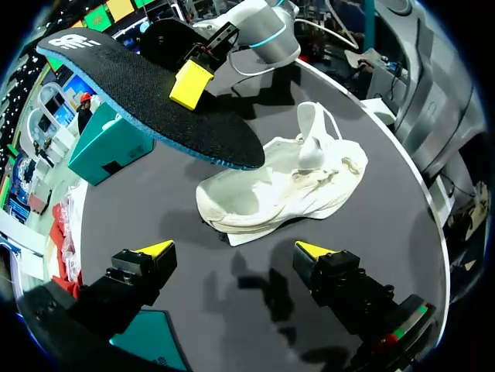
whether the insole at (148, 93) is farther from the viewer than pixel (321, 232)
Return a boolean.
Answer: False
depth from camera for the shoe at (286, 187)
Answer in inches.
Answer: ~6.7 inches
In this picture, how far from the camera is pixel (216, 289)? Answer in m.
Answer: ~0.222 metres
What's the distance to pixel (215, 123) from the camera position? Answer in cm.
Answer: ~11.8 centimetres
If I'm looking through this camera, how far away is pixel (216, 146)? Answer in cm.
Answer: ~10.4 centimetres
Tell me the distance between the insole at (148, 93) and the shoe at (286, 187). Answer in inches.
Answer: ~6.0 inches
